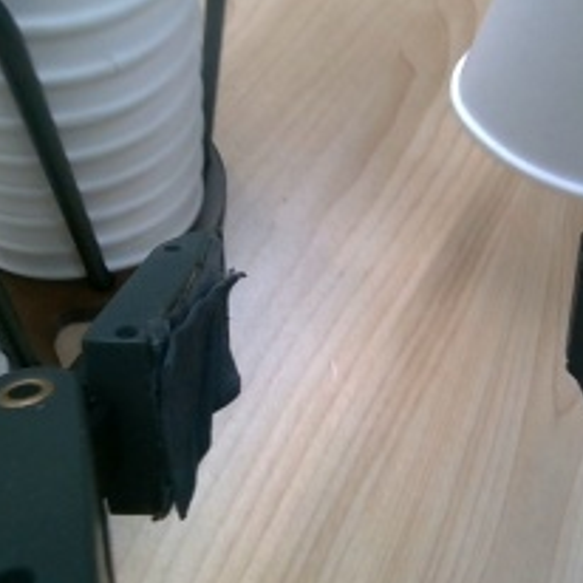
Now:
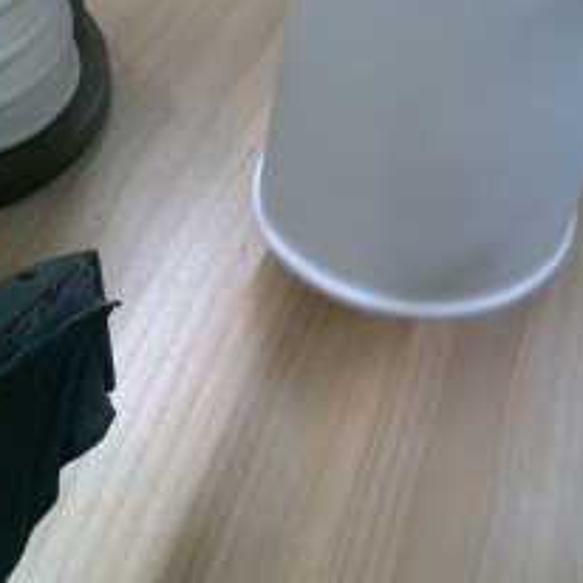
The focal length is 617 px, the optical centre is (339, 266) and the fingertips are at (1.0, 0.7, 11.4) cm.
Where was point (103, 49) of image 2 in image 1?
[222, 172]
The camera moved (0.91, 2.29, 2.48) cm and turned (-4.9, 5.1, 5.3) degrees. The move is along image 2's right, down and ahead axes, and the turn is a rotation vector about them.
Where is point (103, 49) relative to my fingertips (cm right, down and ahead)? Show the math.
Same point in image 1: (222, 172)
Lens distortion: small
Corrected for the turn = (222, 172) rotated by (4.9, -5.1, -5.3) degrees = (150, 129)
Shift in y = 129 − 49 = 80 px
Pixels from centre = 129 − 266 = -137 px
Depth = (focal length × move down − pixels from centre × move ahead) ÷ shift = (617 × 2.29 − (-137) × 2.48) ÷ 80 = (1412.93 − (-339.76)) ÷ 80 = 1752.69 ÷ 80 = 21.9 cm
Right of the camera ≈ -8.5 cm
Down from the camera ≈ -7.8 cm
From the fingertips = (right, down, depth) − fingertips = (-8.5, -7.8, 21.9) − (1.0, 0.7, 11.4) = (-9.5, -8.5, 10.5) cm
Would closing now pinch that exact spot? no
